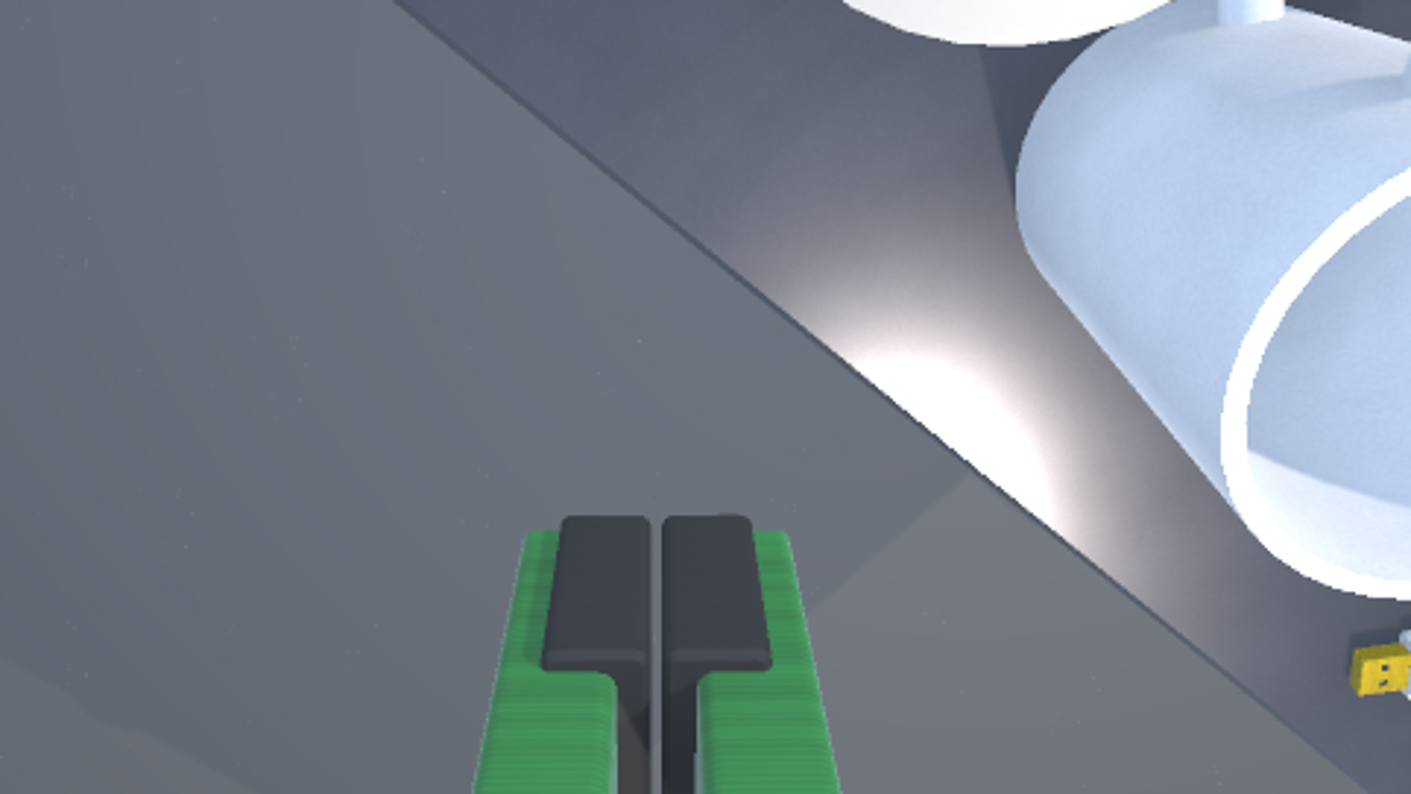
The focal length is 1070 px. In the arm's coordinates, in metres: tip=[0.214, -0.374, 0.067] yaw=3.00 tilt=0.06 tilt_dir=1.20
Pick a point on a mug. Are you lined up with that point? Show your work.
Mug: pixel (1233, 215)
Where the gripper would land: (665, 150)
Gap right in the picture ~ 0.076 m
Gap up in the picture ~ 0.014 m (measured parallel to the ground, though from here the point appears below the landing spot)
Picture right, in the arm's axes = (cos(yaw), sin(yaw)) = (cos(3.00), sin(3.00)) = (-0.990, 0.141)
Picture up, in the arm's axes = (-sin(yaw), cos(yaw)) = (-0.141, -0.990)
Move = gap right * picture right + gap up * picture up = 0.076 * (-0.990, 0.141) + 0.014 * (-0.141, -0.990) = (-0.077, -0.003) m
Goal = tip + move = (0.214, -0.374) + (-0.077, -0.003) = (0.137, -0.377) m
Distance to move = sqrt((-0.077)**2 + (-0.003)**2) = 0.077 m
Lined up (within 0.02 m)? 0.077 >= 0.02, so no
